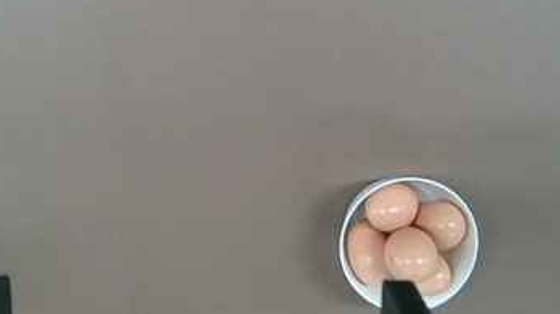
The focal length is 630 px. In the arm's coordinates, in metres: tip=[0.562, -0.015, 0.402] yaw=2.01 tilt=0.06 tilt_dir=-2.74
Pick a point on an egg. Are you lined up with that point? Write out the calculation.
Egg: pixel (393, 207)
Going straight down, the gripper lands at: (226, 106)
Offset right in the picture ≈ 0.136 m
Offset up in the picture ≈ -0.080 m
Picture right, in the arm's axes = (cos(yaw), sin(yaw)) = (cos(2.01), sin(2.01)) = (-0.425, 0.905)
Picture up, in the arm's axes = (-sin(yaw), cos(yaw)) = (-0.905, -0.425)
Move = offset right × picture right + offset up × picture up = 0.136 × (-0.425, 0.905) + (-0.080) × (-0.905, -0.425) = (0.015, 0.157) m
Goal = tip + move = (0.562, -0.015) + (0.015, 0.157) = (0.577, 0.142) m
Distance to move = √(0.015² + 0.157²) = 0.158 m
Lined up (within 0.02 m)? 0.158 ≥ 0.02, so no
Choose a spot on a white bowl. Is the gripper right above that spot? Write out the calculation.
White bowl: pixel (461, 257)
Going straight down, the gripper lands at: (226, 106)
Offset right in the picture ≈ 0.198 m
Offset up in the picture ≈ -0.129 m
Picture right, in the arm's axes = (cos(yaw), sin(yaw)) = (cos(2.01), sin(2.01)) = (-0.425, 0.905)
Picture up, in the arm's axes = (-sin(yaw), cos(yaw)) = (-0.905, -0.425)
Move = offset right × picture right + offset up × picture up = 0.198 × (-0.425, 0.905) + (-0.129) × (-0.905, -0.425) = (0.033, 0.234) m
Goal = tip + move = (0.562, -0.015) + (0.033, 0.234) = (0.595, 0.219) m
Distance to move = √(0.033² + 0.234²) = 0.236 m
Lined up (within 0.02 m)? 0.236 ≥ 0.02, so no
